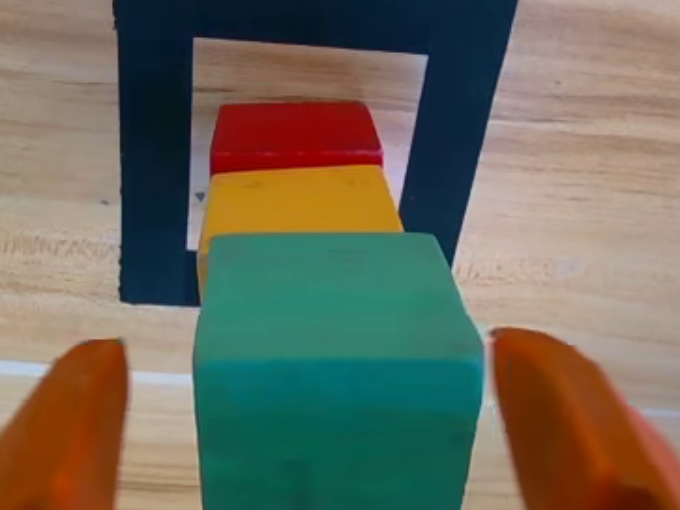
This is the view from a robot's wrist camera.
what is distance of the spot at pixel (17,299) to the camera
about 22.6 cm
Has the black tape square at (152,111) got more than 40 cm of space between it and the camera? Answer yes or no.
no
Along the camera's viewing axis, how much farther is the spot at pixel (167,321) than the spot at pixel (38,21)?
about 4.4 cm
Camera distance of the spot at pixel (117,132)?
about 20.5 cm
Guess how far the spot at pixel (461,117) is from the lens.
about 21.2 cm
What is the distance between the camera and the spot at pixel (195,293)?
about 23.0 cm
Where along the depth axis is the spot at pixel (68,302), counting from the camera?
about 22.8 cm
